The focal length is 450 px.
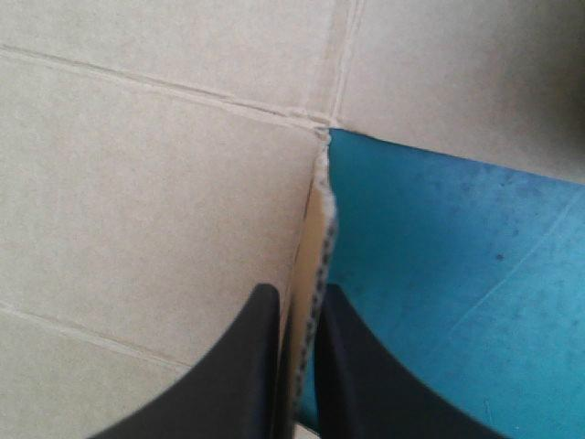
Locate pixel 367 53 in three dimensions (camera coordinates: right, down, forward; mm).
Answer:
(24, -46, 143)

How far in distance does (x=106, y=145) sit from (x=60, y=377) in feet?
0.332

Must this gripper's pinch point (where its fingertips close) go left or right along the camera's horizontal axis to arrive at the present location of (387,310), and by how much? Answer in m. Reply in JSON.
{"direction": "right", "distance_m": 0.032}

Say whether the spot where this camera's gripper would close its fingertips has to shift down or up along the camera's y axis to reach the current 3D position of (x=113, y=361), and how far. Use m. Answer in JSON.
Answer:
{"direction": "down", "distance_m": 0.034}

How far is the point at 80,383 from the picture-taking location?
18.9 centimetres

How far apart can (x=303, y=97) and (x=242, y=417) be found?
0.108 metres

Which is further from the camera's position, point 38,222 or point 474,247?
point 38,222

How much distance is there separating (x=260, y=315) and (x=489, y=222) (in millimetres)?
86

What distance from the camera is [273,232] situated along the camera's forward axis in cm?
16.0

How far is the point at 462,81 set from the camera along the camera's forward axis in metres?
0.139

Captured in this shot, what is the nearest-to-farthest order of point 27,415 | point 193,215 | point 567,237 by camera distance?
point 567,237 → point 193,215 → point 27,415

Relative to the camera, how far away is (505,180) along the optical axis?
0.142m

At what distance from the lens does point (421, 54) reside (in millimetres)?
140

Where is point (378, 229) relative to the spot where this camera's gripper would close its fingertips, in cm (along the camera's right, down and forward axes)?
(2.8, -2.2, 3.0)

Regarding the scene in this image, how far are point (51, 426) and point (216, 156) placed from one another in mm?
142

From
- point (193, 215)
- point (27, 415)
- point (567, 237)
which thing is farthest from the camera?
point (27, 415)

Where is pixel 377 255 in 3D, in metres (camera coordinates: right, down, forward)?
(0.030, 0.020, 0.154)

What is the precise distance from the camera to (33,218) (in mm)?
180

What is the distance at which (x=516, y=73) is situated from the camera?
0.443ft

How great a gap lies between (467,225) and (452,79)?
0.046 meters

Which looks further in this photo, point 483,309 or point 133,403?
point 133,403

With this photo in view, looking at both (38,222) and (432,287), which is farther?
(38,222)

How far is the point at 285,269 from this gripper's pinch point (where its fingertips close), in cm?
4.0

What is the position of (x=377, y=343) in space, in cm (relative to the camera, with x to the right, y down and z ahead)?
(1.7, 2.9, 9.0)

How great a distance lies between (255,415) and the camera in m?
0.066

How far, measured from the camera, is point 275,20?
14.7 cm

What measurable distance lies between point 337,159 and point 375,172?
0.043 feet
